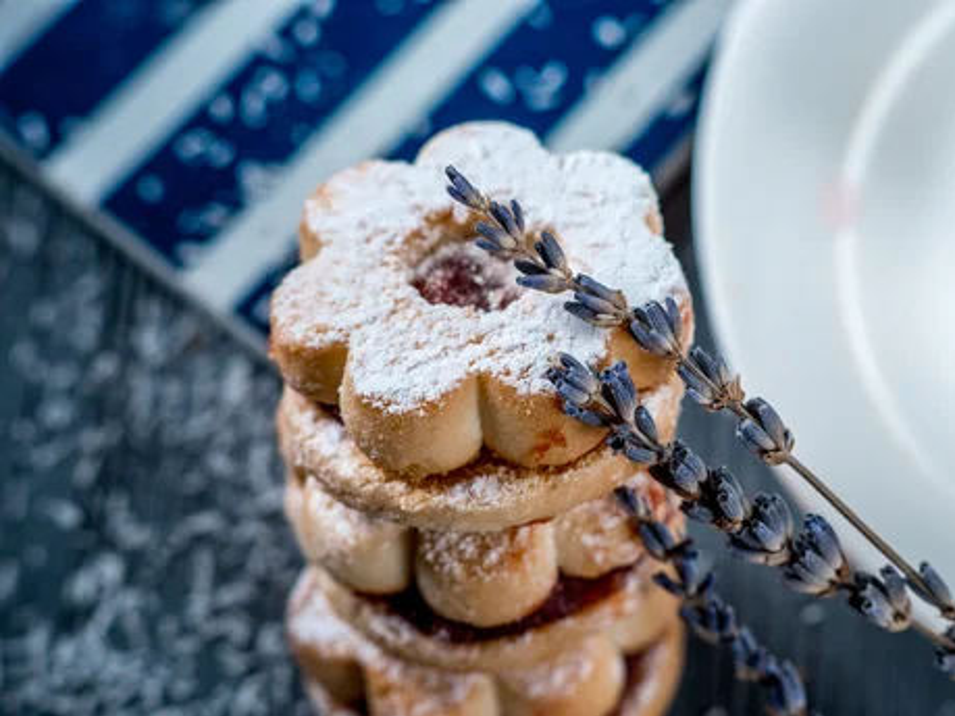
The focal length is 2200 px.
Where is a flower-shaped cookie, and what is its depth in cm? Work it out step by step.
Location: (462, 302)
Edge pixels: (284, 377), (658, 219)
Apparent span = √((658 - 284)² + (377 - 219)²) = 406 px
True span ≈ 5.1 cm
Distance = focal length · true span / apparent span = 2200 · 5.1 / 406 = 27.6 cm
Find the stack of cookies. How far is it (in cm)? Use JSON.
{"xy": [473, 479], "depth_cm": 27.5}
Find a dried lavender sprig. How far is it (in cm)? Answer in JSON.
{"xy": [752, 515], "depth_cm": 27.7}
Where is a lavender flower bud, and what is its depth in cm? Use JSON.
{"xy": [816, 560], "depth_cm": 27.7}
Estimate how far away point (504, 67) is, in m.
0.423
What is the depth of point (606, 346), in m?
0.266
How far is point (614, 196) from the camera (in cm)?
28.0
